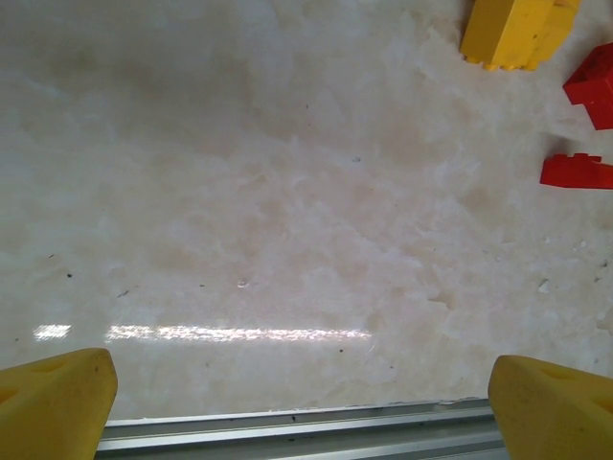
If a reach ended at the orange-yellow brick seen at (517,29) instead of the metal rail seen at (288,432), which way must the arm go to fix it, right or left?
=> left
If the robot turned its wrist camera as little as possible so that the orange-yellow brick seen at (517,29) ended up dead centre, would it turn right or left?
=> right
